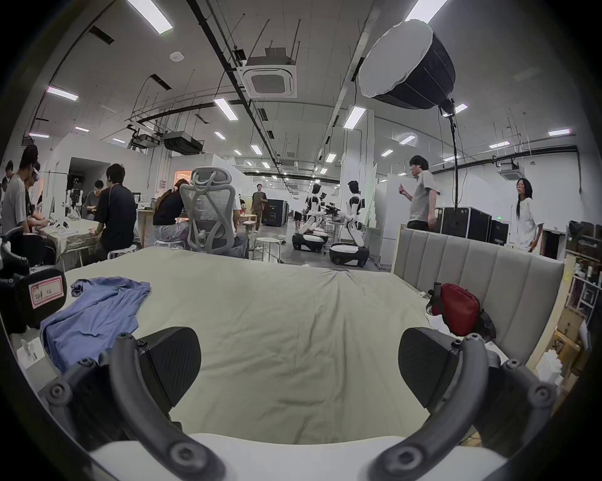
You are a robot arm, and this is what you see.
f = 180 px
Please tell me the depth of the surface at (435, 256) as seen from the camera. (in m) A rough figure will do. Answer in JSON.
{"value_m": 0.78}
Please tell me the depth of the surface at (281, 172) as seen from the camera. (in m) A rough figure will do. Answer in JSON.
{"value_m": 7.67}
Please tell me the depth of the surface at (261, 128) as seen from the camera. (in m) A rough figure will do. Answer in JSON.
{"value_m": 5.90}
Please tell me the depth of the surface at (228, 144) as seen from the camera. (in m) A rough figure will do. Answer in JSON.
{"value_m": 6.66}
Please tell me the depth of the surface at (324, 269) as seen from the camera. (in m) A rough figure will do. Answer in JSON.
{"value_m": 1.20}
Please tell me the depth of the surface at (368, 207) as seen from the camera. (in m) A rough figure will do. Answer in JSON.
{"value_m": 3.51}
